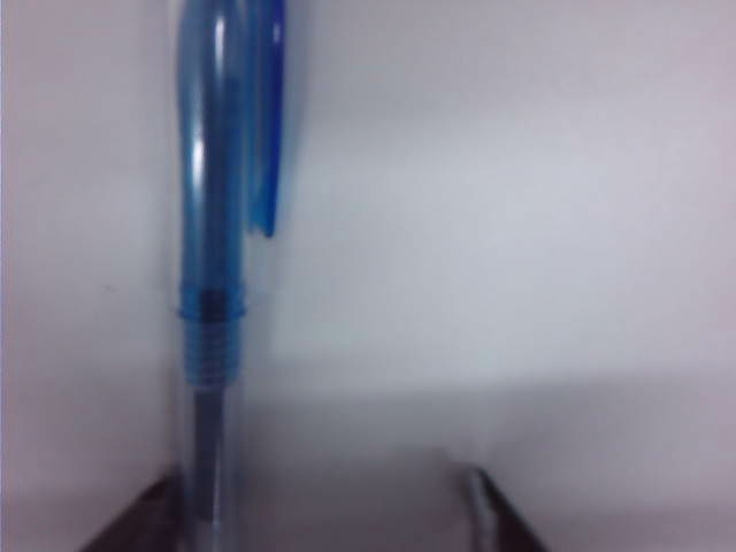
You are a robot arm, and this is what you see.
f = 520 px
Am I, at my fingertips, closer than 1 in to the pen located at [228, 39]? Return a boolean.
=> false
